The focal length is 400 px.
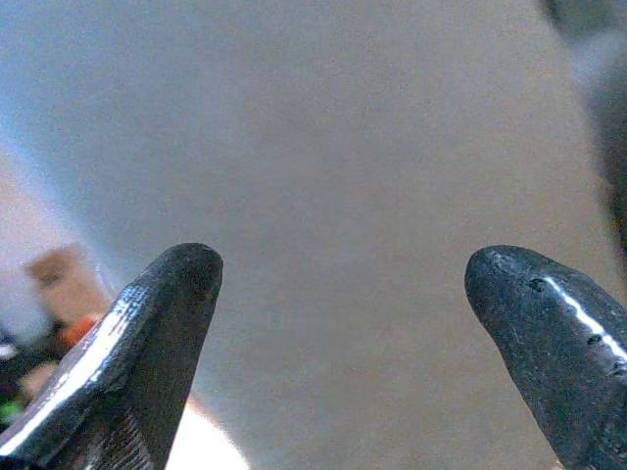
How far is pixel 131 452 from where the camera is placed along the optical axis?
0.202 feet

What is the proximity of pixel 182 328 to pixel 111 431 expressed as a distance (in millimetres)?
23

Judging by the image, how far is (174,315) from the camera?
73 mm

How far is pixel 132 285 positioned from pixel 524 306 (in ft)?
0.248

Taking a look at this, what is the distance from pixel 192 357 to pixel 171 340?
0.014 metres

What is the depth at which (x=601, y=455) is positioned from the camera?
0.202 ft

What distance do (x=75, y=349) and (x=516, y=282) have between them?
0.263 ft

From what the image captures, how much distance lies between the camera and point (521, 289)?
0.253 ft

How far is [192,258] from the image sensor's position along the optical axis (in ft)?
0.285

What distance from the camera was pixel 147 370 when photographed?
0.208 feet

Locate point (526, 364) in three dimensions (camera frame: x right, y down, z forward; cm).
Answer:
(4.2, 2.7, 7.8)

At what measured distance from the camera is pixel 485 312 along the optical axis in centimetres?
9.3

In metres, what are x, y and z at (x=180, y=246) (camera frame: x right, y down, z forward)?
(-0.031, 0.004, 0.094)

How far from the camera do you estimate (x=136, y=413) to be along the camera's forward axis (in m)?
0.061

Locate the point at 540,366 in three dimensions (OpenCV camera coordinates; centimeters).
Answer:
(4.2, 2.6, 7.4)

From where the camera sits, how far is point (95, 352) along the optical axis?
0.060 m

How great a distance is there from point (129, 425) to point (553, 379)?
2.82 inches
